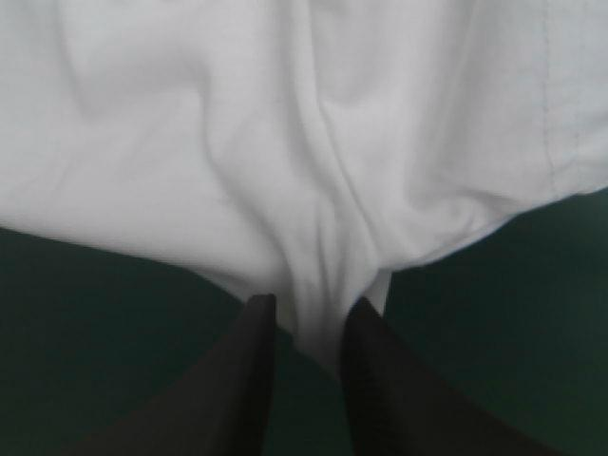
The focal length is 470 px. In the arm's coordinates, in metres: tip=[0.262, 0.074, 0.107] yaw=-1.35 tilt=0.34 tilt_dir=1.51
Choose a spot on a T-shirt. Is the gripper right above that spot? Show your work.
T-shirt: pixel (313, 237)
Going straight down, the gripper lands at: (309, 327)
Gap right in the picture ≈ -0.001 m
Gap up in the picture ≈ 0.023 m
Picture right, in the arm's axes = (cos(yaw), sin(yaw)) = (cos(-1.35), sin(-1.35)) = (0.219, -0.976)
Picture up, in the arm's axes = (-sin(yaw), cos(yaw)) = (0.976, 0.219)
Move = gap right * picture right + gap up * picture up = -0.001 * (0.219, -0.976) + 0.023 * (0.976, 0.219) = (0.022, 0.006) m
New position = tip + move = (0.262, 0.074) + (0.022, 0.006) = (0.284, 0.080) m
Length of the move = sqrt(0.022^2 + 0.006^2) = 0.023 m
Lined up (within 0.02 m)? 0.023 >= 0.02, so no
